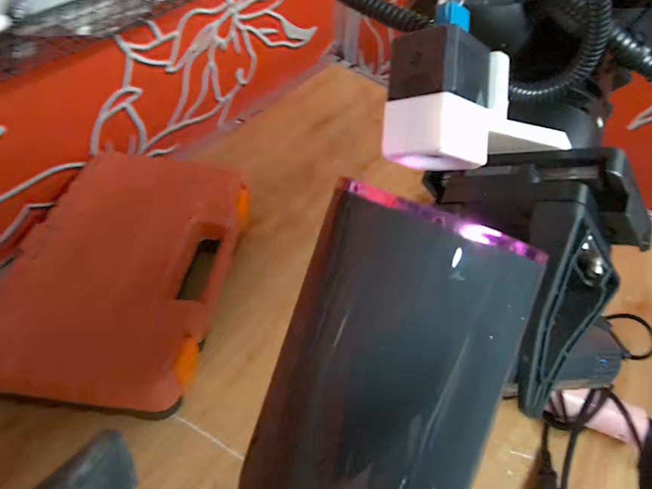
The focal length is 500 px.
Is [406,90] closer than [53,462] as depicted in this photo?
Yes

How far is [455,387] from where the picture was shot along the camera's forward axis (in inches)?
5.89

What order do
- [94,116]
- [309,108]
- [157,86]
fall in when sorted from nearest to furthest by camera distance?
1. [94,116]
2. [157,86]
3. [309,108]

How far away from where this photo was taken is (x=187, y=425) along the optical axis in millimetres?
503

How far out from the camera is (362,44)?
913 mm

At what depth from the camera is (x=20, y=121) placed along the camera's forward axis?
0.54m

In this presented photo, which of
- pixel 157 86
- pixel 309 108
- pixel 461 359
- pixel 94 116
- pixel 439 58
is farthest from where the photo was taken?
pixel 309 108

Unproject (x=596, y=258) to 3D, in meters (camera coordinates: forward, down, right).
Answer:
(0.224, 0.006, 0.126)

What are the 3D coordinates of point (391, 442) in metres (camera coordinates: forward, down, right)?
(0.151, 0.052, 0.020)

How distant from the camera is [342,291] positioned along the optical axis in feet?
0.50

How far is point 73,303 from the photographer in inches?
19.96

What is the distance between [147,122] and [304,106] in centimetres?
24.6

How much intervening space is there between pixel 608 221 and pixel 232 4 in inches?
23.91

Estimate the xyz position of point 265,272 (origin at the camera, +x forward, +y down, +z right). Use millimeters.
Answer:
(604, 26, -65)

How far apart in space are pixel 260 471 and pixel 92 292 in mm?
398

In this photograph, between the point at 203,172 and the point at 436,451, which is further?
the point at 203,172

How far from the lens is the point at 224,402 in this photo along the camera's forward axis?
0.52 metres

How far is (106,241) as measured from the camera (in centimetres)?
55.1

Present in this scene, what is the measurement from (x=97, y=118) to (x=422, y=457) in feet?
1.89

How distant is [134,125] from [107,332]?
274 millimetres

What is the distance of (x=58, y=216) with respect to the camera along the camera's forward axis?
0.57 meters

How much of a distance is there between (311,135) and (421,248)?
639 mm
